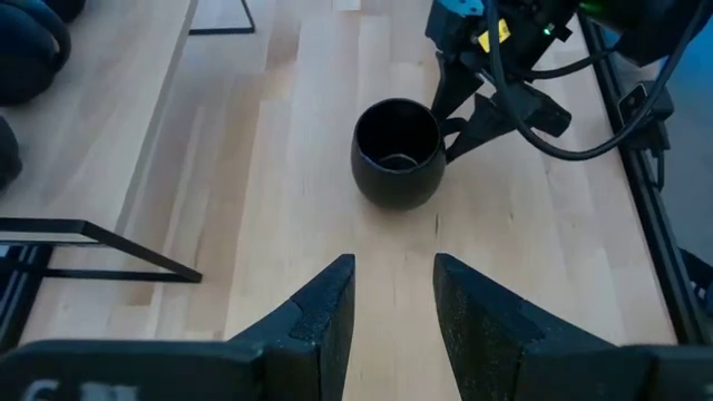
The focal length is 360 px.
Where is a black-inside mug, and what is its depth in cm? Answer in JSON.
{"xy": [394, 143], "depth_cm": 41.8}
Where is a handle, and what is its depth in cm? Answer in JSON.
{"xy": [42, 16], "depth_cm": 31.0}
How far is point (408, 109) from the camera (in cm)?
37.8
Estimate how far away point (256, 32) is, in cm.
57.6
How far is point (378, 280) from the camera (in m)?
0.406
